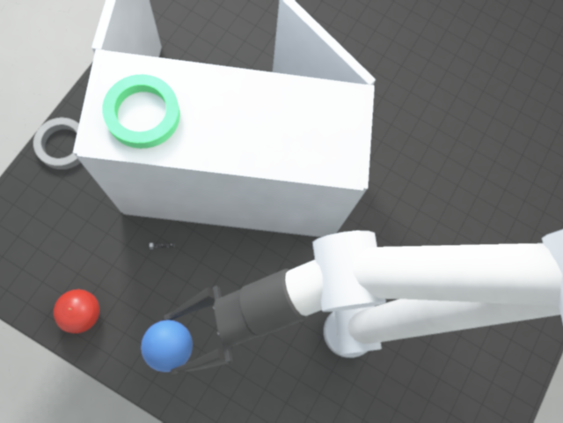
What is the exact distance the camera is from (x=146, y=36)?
1.11 m

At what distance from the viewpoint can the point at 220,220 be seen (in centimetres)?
111.3

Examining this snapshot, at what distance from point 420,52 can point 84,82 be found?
76.4cm

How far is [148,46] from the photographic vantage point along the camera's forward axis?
1139 mm

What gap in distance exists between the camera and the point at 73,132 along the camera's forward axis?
118.3 cm

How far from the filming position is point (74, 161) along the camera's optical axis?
1.15 meters

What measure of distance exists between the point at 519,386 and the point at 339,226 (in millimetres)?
488

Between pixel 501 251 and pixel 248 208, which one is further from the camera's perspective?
pixel 248 208

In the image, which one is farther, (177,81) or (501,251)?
(177,81)

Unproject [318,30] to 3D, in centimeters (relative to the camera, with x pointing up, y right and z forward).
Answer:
(29.7, 6.0, 90.8)

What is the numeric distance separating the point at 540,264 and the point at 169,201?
2.239 ft

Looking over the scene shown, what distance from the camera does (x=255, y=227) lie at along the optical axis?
113.9 centimetres

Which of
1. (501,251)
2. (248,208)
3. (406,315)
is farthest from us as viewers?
(248,208)

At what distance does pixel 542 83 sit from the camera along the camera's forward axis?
50.81 inches

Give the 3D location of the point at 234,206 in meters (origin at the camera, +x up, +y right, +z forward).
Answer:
(0.009, -0.085, 1.002)

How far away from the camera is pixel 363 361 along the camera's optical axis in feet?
3.59

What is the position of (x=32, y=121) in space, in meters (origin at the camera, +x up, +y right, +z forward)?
(0.302, -0.835, 1.866)

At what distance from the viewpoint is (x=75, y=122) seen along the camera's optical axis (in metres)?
1.16

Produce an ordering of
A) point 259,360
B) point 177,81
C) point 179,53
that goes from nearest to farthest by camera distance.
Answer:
1. point 177,81
2. point 259,360
3. point 179,53

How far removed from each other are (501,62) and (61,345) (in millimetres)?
1147

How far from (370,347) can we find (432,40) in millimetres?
750

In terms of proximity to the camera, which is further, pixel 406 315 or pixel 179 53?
pixel 179 53

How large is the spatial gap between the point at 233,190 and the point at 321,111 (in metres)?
0.19
